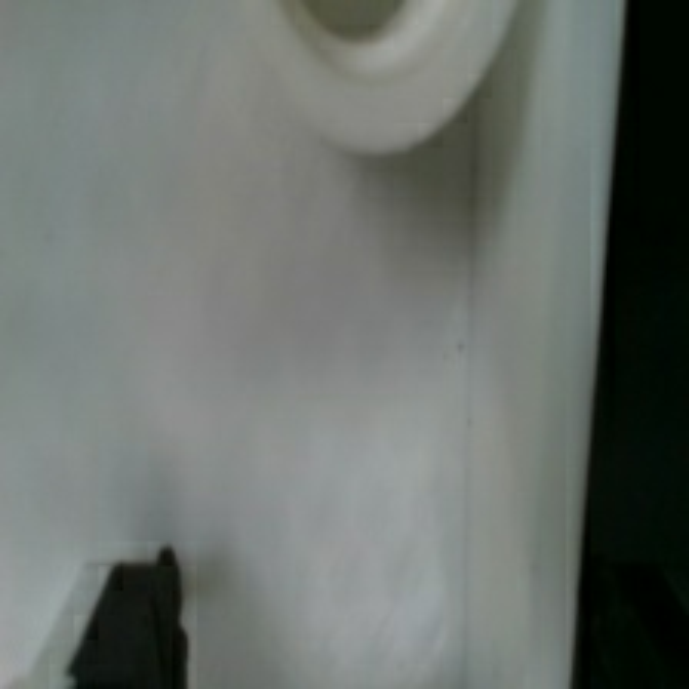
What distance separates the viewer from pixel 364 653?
0.096 m

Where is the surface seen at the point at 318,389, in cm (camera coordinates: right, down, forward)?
(-0.6, 0.5, 8.6)

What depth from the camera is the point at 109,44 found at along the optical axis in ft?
0.239

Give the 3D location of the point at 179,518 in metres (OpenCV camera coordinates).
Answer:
(-0.031, 0.018, 0.088)

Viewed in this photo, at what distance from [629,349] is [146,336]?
8.0cm

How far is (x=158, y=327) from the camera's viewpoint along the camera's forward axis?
0.081 m

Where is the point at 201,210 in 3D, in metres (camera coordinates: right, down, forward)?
(-0.024, -0.012, 0.078)

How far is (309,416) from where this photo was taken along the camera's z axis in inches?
3.41

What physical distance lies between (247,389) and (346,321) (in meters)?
0.018

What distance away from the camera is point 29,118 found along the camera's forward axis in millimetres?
74

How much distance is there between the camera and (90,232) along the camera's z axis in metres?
0.078

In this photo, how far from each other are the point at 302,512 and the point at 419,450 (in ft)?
0.074

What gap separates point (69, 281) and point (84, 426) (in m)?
0.014

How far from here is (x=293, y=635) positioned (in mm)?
95

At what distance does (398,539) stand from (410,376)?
19mm

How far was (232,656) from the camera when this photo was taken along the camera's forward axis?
94mm

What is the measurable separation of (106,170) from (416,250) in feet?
0.165

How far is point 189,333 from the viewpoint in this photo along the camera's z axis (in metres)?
0.082
